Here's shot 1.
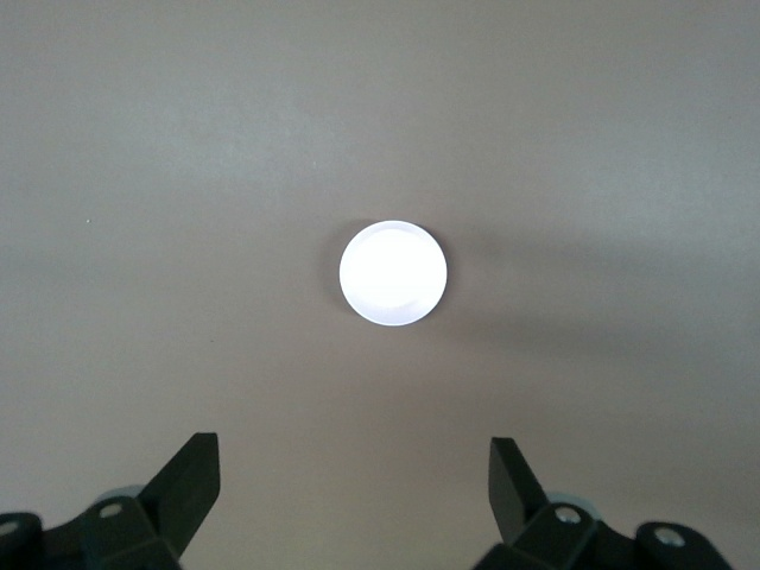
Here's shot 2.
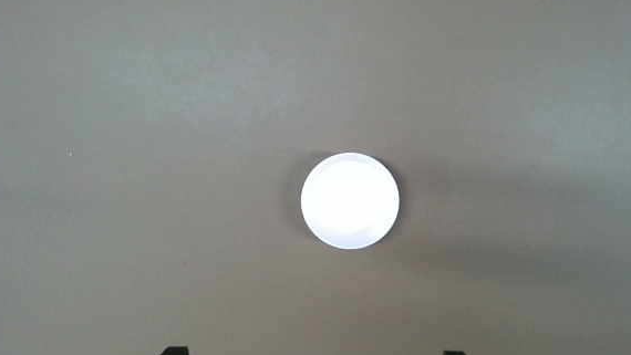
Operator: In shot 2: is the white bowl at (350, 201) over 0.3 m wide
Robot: No.
